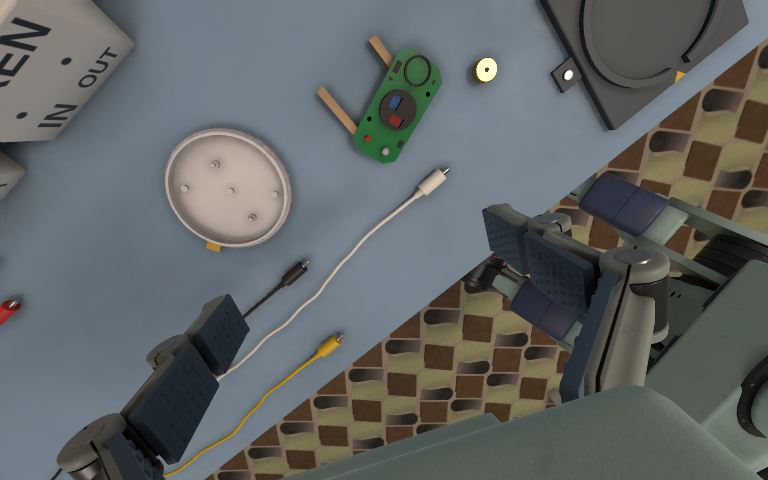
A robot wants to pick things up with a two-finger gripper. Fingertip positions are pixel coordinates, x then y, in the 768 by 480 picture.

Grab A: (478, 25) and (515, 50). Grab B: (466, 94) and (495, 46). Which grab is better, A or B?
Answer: B

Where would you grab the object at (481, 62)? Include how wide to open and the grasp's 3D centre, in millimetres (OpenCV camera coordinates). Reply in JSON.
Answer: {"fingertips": [[475, 48], [486, 94]], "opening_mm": 42, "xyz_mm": [93, -160, 300]}

